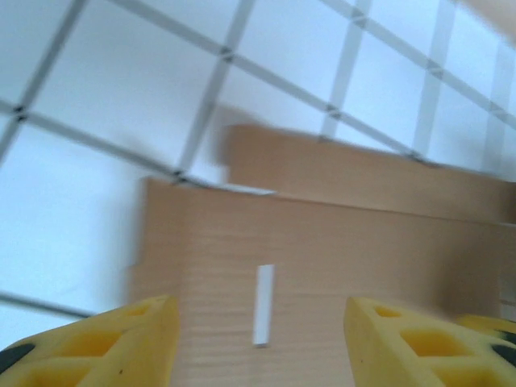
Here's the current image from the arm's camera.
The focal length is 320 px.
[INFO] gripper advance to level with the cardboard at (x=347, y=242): 14.8 cm
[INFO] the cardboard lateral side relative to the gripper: Right
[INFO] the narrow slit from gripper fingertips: 14.2 cm
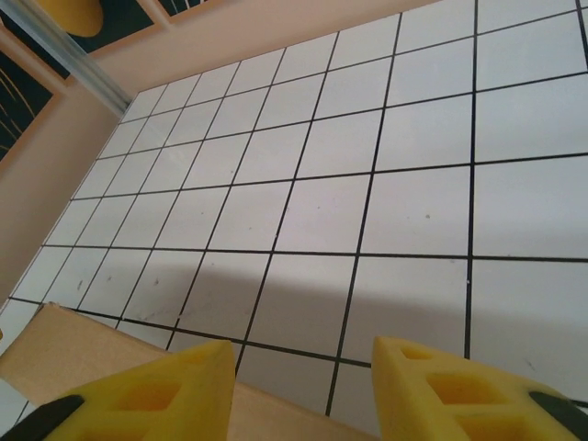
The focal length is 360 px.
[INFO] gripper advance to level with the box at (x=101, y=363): 7.9 cm
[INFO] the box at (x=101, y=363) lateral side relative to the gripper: Left
